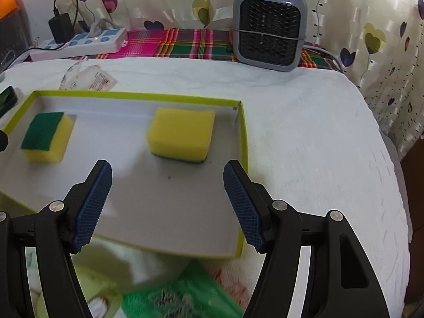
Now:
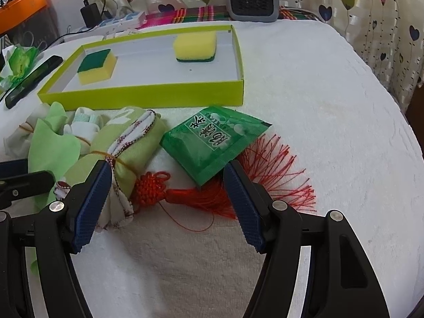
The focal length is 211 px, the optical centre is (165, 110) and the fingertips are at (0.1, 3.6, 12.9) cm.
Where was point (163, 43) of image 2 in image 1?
[137, 108]
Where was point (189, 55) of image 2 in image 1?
[170, 151]
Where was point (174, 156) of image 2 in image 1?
out of view
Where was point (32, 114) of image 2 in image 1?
out of view
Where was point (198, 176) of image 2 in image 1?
out of view
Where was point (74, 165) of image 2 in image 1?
out of view
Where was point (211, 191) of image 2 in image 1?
out of view
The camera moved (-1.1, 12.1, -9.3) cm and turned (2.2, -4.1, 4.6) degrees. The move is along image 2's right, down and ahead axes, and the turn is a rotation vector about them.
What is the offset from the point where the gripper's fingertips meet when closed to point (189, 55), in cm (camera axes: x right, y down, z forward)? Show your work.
Match in image 1: (170, 151)
Lens distortion: small
Without the rotation = (170, 151) rotated by (-2.2, 4.1, -4.6) degrees = (189, 159)
Shift in y = 159 - 55 = 104 px
Pixels from centre = 159 - 110 = 49 px
Depth = (focal length * move down - pixels from centre * move ahead) / shift = (211 * 12.1 - 49 * (-9.3)) / 104 = (2553.1 - (-455.7)) / 104 = 3008.8 / 104 = 28.9 cm
Right of the camera ≈ 3.4 cm
Down from the camera ≈ -7.8 cm
Offset = (right, down, depth) - fingertips = (3.4, -7.8, 28.9) - (0.1, 3.6, 12.9) = (3.3, -11.4, 16.0) cm
Would the fingertips close on that exact spot? no
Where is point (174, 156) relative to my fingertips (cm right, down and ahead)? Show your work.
Match in image 1: out of view, so can't triangulate
Estimated depth ≈ 17.1 cm
Right of the camera ≈ 0.7 cm
Down from the camera ≈ 3.9 cm
Offset = (right, down, depth) - fingertips = (0.7, 3.9, 17.1) - (0.1, 3.6, 12.9) = (0.6, 0.3, 4.2) cm
Would the fingertips close on that exact spot? no
